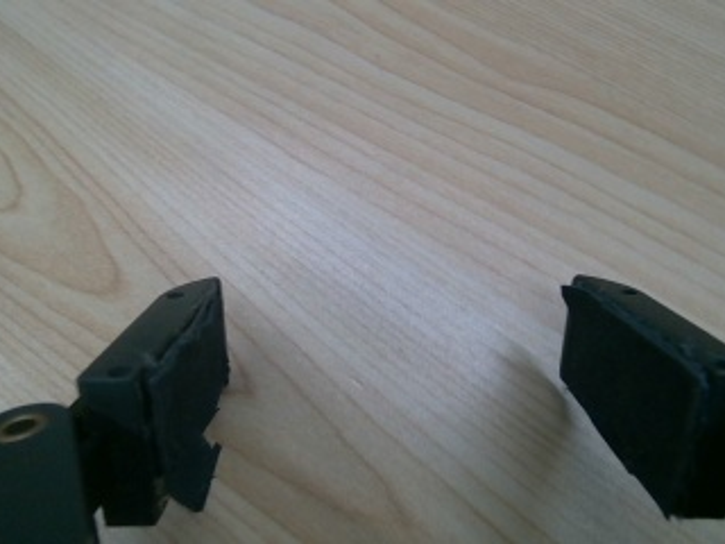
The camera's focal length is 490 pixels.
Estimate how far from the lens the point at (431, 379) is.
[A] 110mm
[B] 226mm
[A]
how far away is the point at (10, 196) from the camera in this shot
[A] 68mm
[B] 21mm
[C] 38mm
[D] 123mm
[D]
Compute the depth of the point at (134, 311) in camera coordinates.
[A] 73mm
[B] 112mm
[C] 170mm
[B]
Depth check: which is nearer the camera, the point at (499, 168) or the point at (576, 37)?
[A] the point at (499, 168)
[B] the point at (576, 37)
[A]
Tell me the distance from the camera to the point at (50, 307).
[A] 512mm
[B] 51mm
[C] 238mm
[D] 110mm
[D]
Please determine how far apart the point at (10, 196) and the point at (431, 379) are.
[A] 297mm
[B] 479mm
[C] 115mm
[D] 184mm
[C]
